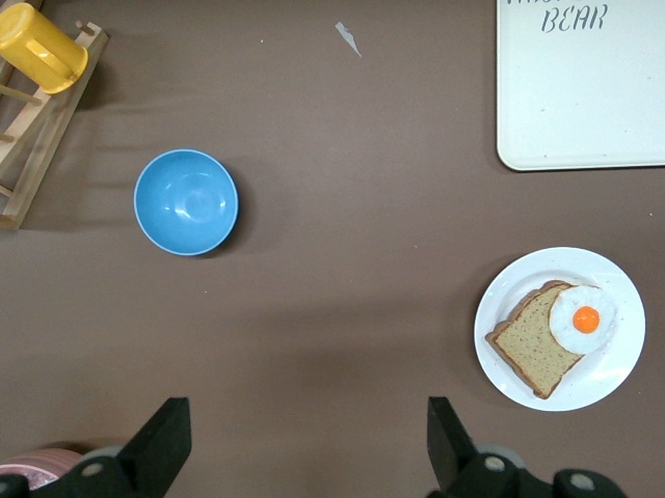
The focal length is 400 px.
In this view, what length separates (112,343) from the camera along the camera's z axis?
580 millimetres

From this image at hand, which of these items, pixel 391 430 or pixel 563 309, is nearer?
pixel 563 309

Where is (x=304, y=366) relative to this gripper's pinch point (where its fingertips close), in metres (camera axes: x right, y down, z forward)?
(-0.033, 0.099, 0.408)

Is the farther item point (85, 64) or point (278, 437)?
point (278, 437)

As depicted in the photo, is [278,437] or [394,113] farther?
[278,437]

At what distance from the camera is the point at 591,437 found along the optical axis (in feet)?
1.86

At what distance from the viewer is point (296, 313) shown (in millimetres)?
566

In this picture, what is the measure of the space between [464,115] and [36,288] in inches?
25.60

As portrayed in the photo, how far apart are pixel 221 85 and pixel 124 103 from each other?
0.14 meters

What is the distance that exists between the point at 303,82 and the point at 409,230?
0.805 feet

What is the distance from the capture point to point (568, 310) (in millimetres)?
520

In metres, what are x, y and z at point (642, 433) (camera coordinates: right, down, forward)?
(0.432, 0.253, 0.563)

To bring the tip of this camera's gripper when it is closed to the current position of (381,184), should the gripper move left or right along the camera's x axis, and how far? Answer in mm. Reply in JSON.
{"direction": "right", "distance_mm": 73}

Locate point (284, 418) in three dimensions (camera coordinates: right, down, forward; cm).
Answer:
(-7.5, 23.9, 58.0)

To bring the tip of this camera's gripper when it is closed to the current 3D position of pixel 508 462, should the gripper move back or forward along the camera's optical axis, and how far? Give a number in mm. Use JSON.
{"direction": "back", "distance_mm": 59}

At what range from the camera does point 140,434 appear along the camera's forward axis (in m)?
0.12

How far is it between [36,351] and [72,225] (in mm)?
195

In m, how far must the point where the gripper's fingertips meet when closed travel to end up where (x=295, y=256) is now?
0.40

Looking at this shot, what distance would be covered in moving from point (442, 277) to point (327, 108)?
277 millimetres

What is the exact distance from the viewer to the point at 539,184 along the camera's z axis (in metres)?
0.54

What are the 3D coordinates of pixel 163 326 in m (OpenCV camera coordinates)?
(-0.247, 0.104, 0.575)

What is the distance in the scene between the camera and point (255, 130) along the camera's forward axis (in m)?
0.55

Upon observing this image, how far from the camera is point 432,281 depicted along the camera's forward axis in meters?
0.56

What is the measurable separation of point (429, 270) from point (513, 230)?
0.412 ft

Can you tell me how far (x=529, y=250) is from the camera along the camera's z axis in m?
0.55
